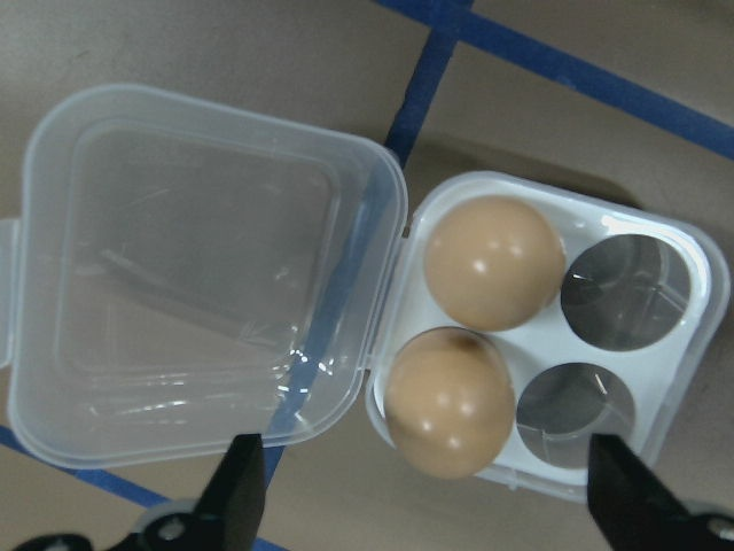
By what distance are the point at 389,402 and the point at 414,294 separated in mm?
35

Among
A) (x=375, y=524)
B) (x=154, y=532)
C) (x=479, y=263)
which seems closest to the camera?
(x=154, y=532)

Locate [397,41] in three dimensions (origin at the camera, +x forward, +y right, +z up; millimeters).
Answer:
(185, 9, 82)

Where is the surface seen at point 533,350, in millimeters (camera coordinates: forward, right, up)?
(178, 54, -25)

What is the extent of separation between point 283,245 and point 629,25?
0.468ft

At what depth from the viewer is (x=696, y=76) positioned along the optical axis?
0.180m

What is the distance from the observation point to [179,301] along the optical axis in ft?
0.698

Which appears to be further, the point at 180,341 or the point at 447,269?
the point at 180,341

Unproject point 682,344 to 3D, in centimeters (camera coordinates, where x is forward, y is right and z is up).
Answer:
(17.3, 10.1, -2.2)

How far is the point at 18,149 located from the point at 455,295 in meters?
0.177

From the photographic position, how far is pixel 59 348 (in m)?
0.212

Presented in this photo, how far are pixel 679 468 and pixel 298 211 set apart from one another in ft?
0.608

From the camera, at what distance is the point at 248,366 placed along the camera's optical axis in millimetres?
219

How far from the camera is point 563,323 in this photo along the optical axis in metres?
0.176

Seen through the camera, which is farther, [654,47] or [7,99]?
[7,99]

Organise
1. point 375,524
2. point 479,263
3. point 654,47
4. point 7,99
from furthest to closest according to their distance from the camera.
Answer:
1. point 375,524
2. point 7,99
3. point 654,47
4. point 479,263

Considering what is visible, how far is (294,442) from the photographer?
0.737ft

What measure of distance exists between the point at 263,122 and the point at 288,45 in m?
0.028

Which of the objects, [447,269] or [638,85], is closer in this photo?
[447,269]

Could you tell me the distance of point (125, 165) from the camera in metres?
0.202

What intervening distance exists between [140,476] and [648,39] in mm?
267

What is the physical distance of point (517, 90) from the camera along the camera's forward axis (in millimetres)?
186

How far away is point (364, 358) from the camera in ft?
0.604
